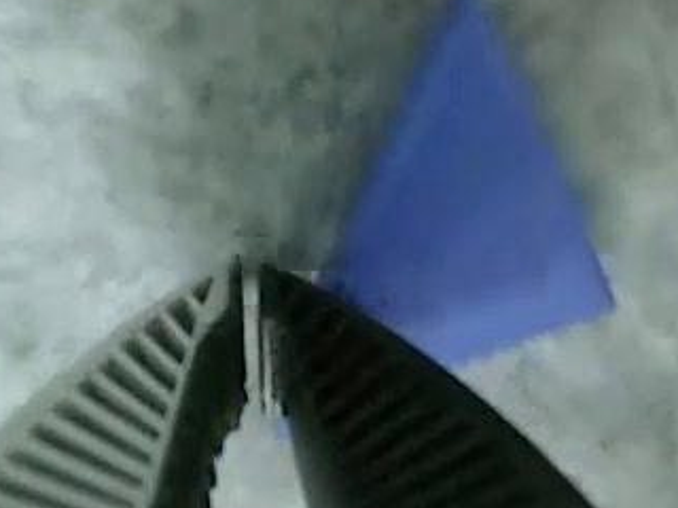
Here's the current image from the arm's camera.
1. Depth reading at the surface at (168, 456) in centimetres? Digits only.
9.5
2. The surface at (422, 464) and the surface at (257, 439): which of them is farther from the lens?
surface at (257, 439)
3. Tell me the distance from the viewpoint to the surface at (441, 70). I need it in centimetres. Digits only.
10.4
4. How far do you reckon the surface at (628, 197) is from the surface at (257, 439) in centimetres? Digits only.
6.5
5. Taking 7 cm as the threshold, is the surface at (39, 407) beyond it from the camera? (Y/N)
Y
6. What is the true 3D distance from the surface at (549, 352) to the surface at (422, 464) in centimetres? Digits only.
5.1
